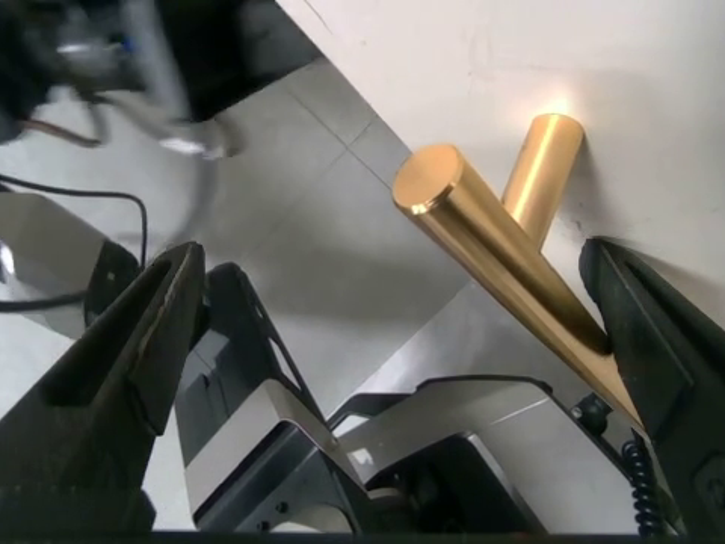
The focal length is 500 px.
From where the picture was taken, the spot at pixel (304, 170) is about 65.4 centimeters away.
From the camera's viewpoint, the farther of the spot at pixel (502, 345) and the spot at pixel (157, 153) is the spot at pixel (502, 345).
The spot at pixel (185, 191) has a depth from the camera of 64.2 centimeters.
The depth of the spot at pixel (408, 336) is 96.1 centimeters.
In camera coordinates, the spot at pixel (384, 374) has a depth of 103.0 centimeters.
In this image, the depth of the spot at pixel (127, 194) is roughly 63.9 centimeters.
